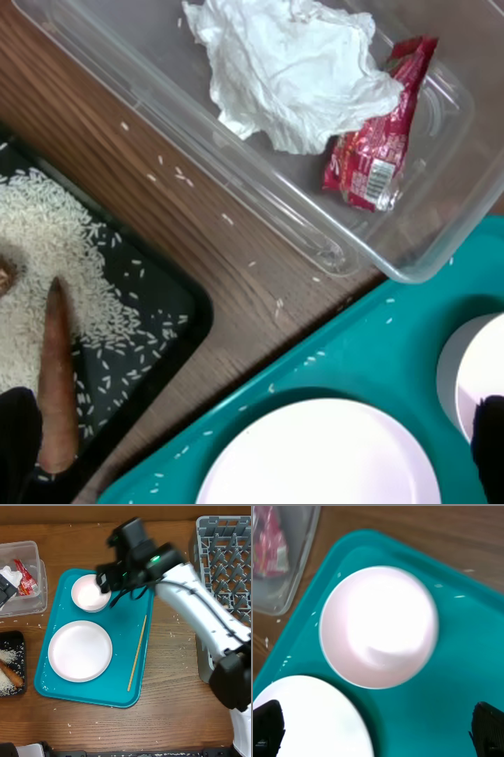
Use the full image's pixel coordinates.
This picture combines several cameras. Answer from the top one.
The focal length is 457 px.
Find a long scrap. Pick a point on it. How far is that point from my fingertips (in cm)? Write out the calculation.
Where the fingertips would meet: at (255, 414), depth ≈ 9.5 cm
Long scrap: at (57, 371), depth ≈ 29.4 cm
Forward = object depth - fingertip depth = 29.4 - 9.5 = 19.9 cm
Right of the fingertips ≈ -13.0 cm
Down from the fingertips ≈ 4.3 cm
Total distance = √(forward² + right² + down²) = √(19.9² + (-13.0)² + 4.3²) = 24.2 cm
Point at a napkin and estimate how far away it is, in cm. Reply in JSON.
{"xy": [286, 63], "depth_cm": 30.0}
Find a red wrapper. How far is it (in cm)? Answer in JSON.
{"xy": [378, 133], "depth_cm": 33.1}
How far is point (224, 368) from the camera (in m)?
0.335
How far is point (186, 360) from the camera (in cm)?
32.2
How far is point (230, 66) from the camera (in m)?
0.296
